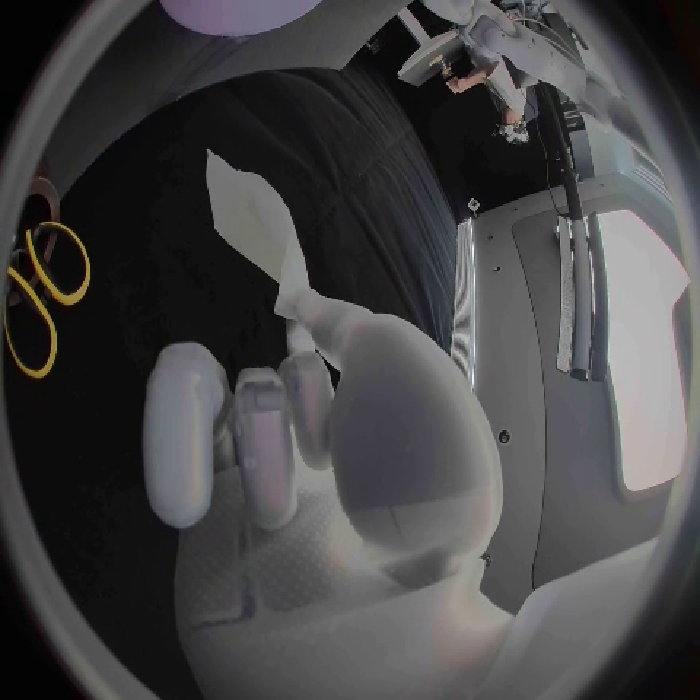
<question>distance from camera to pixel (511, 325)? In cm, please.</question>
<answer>126.2 cm.</answer>
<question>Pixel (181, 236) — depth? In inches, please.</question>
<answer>15.4 in.</answer>
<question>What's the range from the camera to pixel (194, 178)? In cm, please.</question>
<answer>40.2 cm.</answer>
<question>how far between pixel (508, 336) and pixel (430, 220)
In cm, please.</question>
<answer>107.5 cm.</answer>
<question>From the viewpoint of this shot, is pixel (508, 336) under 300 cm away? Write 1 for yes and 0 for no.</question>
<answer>1</answer>
